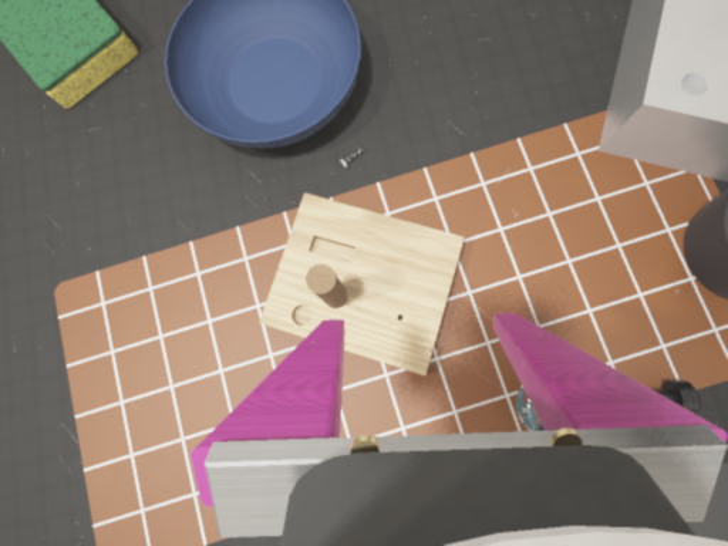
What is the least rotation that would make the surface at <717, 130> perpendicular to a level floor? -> Approx. 0°.
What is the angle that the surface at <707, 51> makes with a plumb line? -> Approx. 90°.
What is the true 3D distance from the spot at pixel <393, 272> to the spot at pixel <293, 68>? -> Approx. 18 centimeters.
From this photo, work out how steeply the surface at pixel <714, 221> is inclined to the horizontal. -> Approx. 87°.
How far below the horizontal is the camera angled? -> Approx. 78°.
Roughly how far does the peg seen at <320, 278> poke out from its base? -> Approx. 7 centimeters.
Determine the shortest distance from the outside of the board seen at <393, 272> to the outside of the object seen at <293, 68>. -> Approx. 4 centimeters.
